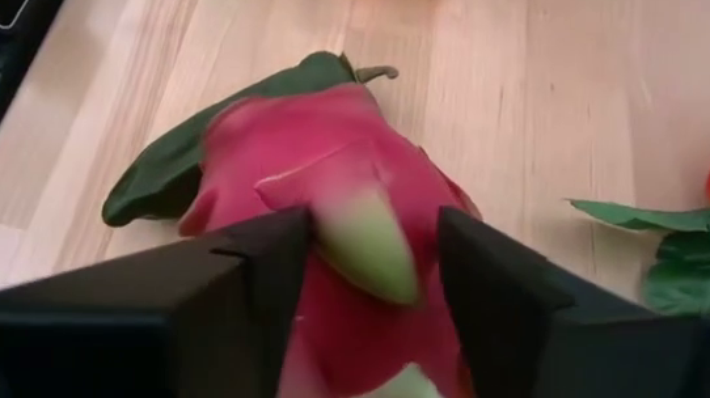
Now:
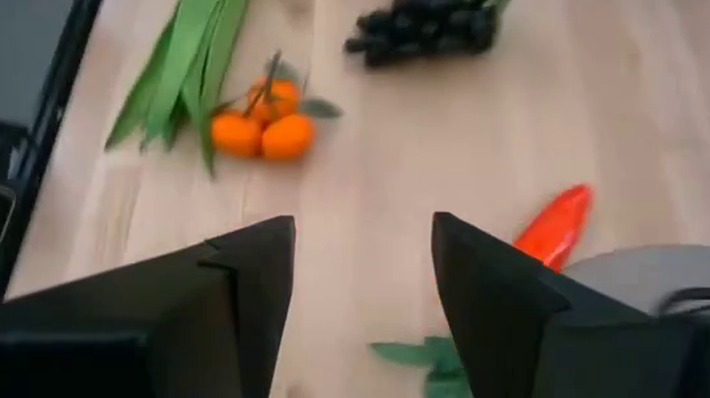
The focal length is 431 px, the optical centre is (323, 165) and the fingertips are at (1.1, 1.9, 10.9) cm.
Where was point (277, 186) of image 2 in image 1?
out of view
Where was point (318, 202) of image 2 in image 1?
[465, 8]
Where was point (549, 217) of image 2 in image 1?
out of view
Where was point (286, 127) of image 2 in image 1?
out of view
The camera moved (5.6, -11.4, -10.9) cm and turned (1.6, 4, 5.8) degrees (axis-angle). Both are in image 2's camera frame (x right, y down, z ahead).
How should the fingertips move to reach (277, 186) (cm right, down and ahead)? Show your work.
Match in image 1: out of view, so can't triangulate
Depth: about 35.9 cm
Right of the camera = (x - centre x) * depth / focal length = (277 - 323) * 35.9 / 431 = -3.8 cm
Down from the camera = (y - centre y) * depth / focal length = (186 - 165) * 35.9 / 431 = 1.7 cm
From the fingertips = (right, down, depth) - fingertips = (-3.8, 1.7, 35.9) - (1.1, 1.9, 10.9) = (-4.9, -0.2, 25.0) cm
Would the fingertips close on that exact spot? no
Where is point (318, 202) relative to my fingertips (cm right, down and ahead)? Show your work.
Match in image 1: (465, 8)
Lens distortion: small
Without the rotation = (465, 8) rotated by (-1.6, -4, -5.8) degrees = (416, 13)
Shift in y = 13 - 202 = -189 px
Pixels from centre = 13 - 165 = -152 px
Depth = (focal length * move down - pixels from centre * move ahead) / shift = (431 * (-11.4) - (-152) * (-10.9)) / (-189) = (-4913.4 - 1656.8) / (-189) = -6570.2 / (-189) = 34.8 cm
Right of the camera = (x - centre x) * depth / focal length = (318 - 323) * 34.8 / 431 = -0.4 cm
Down from the camera = (y - centre y) * depth / focal length = (202 - 165) * 34.8 / 431 = 3.0 cm
From the fingertips = (right, down, depth) - fingertips = (-0.4, 3.0, 34.8) - (1.1, 1.9, 10.9) = (-1.5, 1.1, 23.9) cm
Would the fingertips close on that exact spot? no
